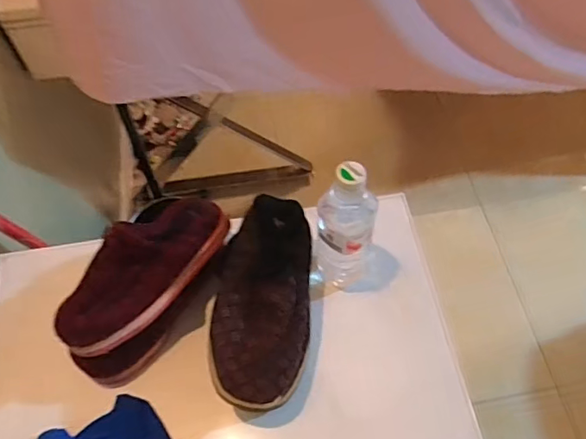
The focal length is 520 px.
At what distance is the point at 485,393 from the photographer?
1.356 m

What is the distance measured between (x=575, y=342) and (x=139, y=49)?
129.9 cm

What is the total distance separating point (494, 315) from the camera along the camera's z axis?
1379 mm

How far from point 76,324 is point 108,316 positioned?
3.5 centimetres

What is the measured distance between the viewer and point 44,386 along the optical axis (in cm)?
66.6

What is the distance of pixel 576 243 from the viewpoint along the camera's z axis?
5.044 feet

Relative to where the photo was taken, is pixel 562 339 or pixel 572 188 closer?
pixel 562 339

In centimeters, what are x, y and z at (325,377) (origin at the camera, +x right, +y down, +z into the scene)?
(4.3, 20.6, 66.3)

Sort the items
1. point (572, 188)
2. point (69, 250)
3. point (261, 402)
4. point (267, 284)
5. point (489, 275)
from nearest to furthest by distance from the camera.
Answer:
1. point (261, 402)
2. point (267, 284)
3. point (69, 250)
4. point (489, 275)
5. point (572, 188)

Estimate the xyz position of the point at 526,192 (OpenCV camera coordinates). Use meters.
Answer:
(0.752, -0.083, 1.641)

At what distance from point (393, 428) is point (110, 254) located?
40.1 cm

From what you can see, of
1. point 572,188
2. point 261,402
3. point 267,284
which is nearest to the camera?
point 261,402

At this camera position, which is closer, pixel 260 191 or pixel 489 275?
pixel 489 275

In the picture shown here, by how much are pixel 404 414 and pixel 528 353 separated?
838 millimetres

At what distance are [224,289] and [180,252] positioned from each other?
0.077 meters

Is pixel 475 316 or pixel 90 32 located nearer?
pixel 90 32

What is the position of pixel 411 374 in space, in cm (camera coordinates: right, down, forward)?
(15.1, 19.9, 64.5)

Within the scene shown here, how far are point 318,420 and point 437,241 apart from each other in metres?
0.992

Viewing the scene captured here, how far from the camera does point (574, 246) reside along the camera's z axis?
5.035 ft

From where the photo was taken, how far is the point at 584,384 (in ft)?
4.462

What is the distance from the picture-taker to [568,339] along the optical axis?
1.397 m

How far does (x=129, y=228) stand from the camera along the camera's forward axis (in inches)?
25.62

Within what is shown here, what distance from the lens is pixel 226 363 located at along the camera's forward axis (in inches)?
22.13
